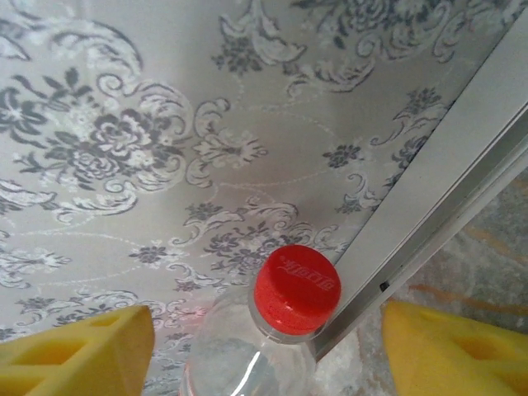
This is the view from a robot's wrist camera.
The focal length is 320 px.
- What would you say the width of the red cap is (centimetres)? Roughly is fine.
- 3 cm
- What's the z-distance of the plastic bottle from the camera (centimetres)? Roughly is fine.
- 16 cm
